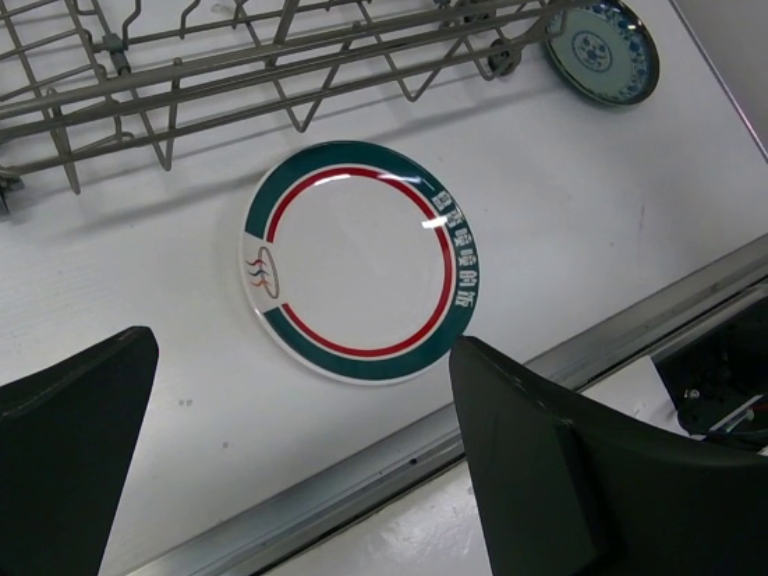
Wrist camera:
Operator: Which one's nearer to the gripper jaws — the white plate at 360,269 or the dish rack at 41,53? Use a full sentence.
Robot: Checking the white plate at 360,269 against the dish rack, the one nearer my gripper is the white plate.
